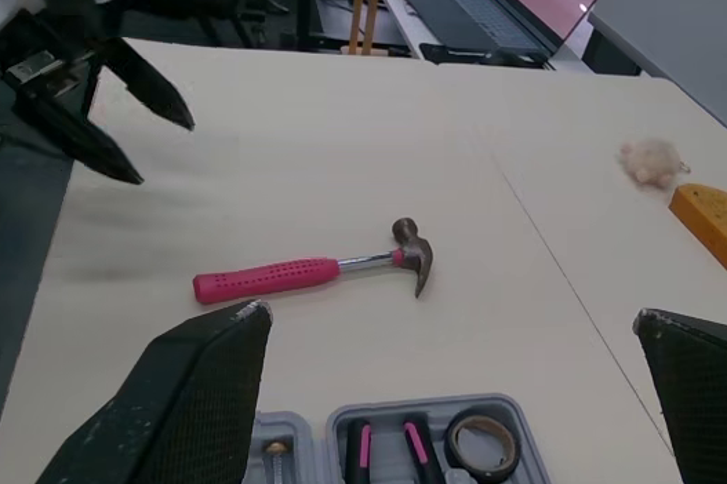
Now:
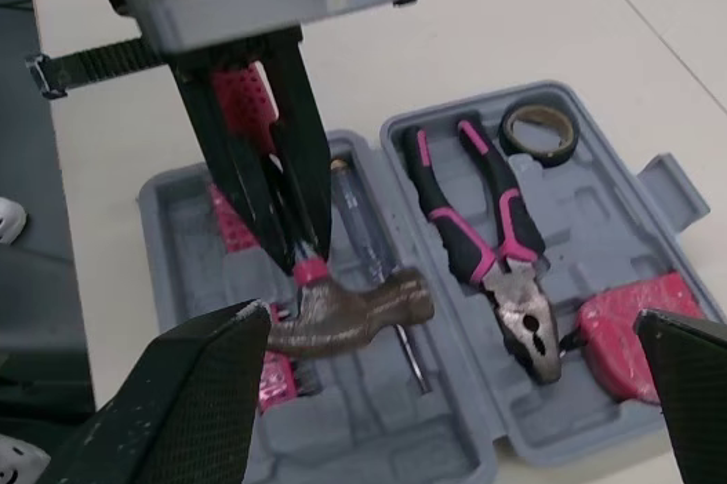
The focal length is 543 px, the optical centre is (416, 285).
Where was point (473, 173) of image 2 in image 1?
[410, 475]
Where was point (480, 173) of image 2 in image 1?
[417, 476]
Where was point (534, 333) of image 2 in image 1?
out of view
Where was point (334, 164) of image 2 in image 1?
[273, 447]
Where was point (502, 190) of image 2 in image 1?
out of view
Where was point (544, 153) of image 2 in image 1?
[482, 472]
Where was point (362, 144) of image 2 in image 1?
[305, 431]
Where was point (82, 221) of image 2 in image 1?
[2, 455]
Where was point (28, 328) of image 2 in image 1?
out of view
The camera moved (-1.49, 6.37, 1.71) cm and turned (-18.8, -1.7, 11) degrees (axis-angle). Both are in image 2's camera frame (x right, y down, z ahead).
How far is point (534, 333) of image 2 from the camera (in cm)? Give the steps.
Same point in image 1: out of view, so can't triangulate
Depth by eye ~ 24.3 cm
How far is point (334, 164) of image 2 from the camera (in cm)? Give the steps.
Same point in image 1: (273, 447)
Lens distortion: small
With the camera's turn undone = (273, 447) rotated by (18.8, 1.7, -11) degrees = (312, 286)
Parallax in y = 286 - 164 = 122 px
Pixels from centre = 286 - 285 = 1 px
Depth = (focal length * move down - pixels from centre * move ahead) / parallax = (543 * 6.37 - 1 * 1.71) / 122 = (3458.91 - 1.71) / 122 = 3457.2 / 122 = 28.3 cm
